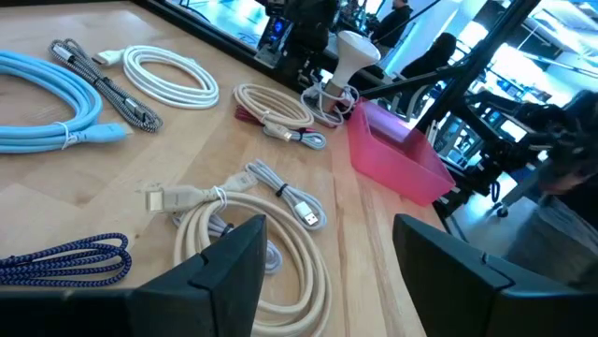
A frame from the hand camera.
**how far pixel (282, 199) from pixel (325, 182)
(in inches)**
About 4.2 in apart.

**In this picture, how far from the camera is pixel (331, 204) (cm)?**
Maybe 41.2 cm.

